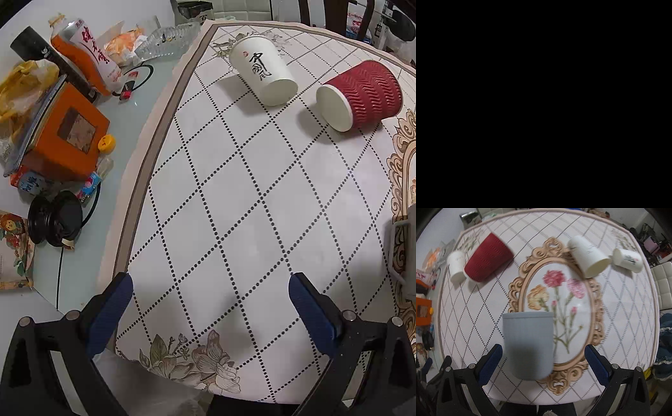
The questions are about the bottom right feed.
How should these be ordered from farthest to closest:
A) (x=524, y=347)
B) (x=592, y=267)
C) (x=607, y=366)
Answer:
1. (x=592, y=267)
2. (x=524, y=347)
3. (x=607, y=366)

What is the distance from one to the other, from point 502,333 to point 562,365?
14.9cm

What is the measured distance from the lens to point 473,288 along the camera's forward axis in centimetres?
20.7

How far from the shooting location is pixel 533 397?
190 millimetres

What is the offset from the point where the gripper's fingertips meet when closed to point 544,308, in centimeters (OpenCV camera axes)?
(0.2, -5.3, 7.2)

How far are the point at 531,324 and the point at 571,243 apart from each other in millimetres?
194

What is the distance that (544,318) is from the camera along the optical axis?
0.414 ft

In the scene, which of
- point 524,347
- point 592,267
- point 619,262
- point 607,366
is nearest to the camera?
point 607,366

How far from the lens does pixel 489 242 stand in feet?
0.424

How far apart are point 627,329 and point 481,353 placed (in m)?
0.392

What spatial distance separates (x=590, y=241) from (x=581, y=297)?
0.197 meters

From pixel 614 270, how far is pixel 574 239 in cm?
14.5

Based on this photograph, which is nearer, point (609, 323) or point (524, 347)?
point (524, 347)

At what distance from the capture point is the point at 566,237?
20.9 centimetres

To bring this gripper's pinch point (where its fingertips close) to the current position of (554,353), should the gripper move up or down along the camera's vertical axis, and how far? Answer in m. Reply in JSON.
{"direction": "down", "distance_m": 0.042}

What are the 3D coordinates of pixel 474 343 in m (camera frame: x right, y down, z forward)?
(-0.177, 0.069, 0.200)

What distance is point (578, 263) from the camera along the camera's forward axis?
0.182m

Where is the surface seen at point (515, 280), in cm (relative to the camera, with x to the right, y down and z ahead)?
(-6.4, -8.2, 20.5)

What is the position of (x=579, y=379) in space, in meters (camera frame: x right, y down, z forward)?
(0.087, 0.151, 0.191)

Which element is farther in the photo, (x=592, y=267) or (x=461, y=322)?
(x=461, y=322)

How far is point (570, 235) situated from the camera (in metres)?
0.209

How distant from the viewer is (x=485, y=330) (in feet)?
0.660

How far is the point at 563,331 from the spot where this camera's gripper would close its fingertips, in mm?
80

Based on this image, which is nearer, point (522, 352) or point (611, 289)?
point (522, 352)

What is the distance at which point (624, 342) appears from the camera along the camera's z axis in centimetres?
19.4

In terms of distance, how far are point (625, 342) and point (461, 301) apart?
1.543 feet

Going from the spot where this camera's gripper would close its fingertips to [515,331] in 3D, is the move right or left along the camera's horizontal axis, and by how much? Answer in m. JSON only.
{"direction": "left", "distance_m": 0.036}
